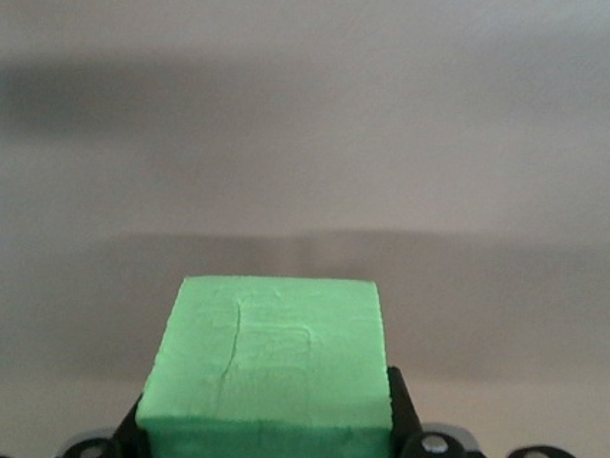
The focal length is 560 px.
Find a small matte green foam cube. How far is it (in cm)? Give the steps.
Pixel: (264, 411)
Opposite edges: (144, 391), (388, 395)
Apparent span = sqrt((388 - 144)^2 + (395 - 391)^2) = 244 px
Real span ≈ 5.5 cm
Distance from the camera = focal length * real span / apparent span = 560 * 5.5 / 244 = 12.6 cm
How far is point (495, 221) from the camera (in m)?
0.23
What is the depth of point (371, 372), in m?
0.13
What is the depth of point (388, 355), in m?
0.25
